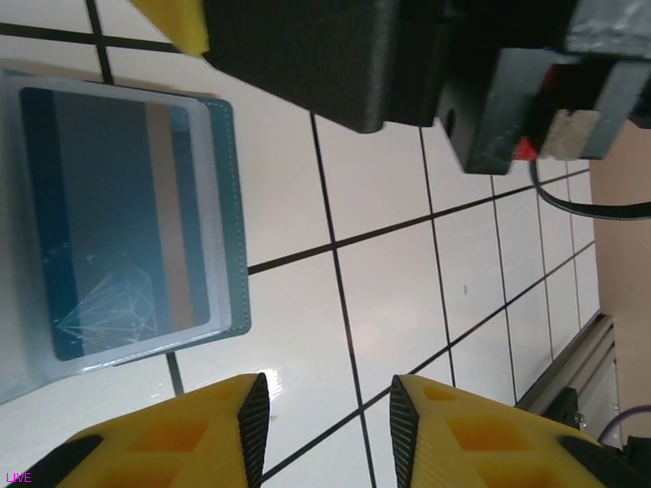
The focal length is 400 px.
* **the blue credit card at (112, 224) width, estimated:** 5.4 cm.
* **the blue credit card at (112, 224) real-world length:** 8.6 cm.
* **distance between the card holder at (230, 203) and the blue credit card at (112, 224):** 4.9 cm.
